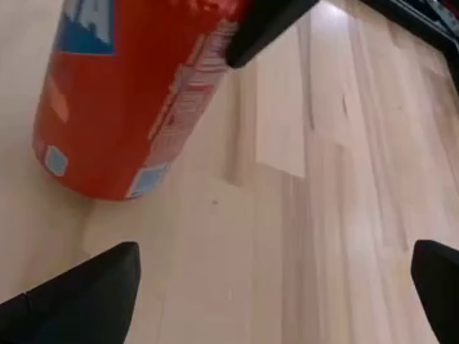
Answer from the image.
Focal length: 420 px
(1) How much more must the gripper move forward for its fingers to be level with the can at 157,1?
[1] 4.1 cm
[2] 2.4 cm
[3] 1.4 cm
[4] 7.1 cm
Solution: 1
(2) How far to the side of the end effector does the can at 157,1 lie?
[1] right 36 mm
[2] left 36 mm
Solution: 2
